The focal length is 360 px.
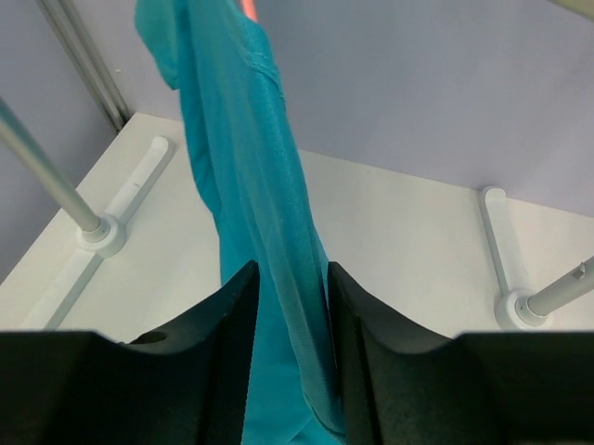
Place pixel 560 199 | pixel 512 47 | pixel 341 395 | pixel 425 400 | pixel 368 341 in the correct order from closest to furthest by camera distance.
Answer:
pixel 425 400 < pixel 368 341 < pixel 341 395 < pixel 512 47 < pixel 560 199

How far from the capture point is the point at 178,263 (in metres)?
0.491

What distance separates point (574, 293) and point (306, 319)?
1.136ft

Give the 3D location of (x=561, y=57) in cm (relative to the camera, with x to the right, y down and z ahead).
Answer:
(26.7, -17.2, 36.4)

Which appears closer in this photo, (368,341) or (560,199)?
(368,341)

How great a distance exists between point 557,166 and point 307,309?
1.615 ft

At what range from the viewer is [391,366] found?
0.061 meters

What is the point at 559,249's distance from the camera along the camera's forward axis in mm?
497

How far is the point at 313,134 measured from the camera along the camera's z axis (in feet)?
1.846

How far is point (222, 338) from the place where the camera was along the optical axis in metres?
0.087

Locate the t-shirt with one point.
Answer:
[247,167]

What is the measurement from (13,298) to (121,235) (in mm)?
152

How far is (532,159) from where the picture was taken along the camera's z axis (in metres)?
0.474

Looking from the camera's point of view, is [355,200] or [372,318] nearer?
[372,318]

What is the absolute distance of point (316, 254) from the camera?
0.131 metres

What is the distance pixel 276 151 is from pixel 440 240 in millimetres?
436

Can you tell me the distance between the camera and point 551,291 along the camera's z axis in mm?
370

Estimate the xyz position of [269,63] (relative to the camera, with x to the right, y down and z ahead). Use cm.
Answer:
(-1.0, -5.6, 12.4)
